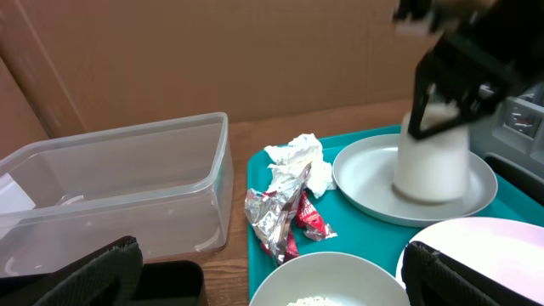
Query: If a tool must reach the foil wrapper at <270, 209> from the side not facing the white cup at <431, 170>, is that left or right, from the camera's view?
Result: left
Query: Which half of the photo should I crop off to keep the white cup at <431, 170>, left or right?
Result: left
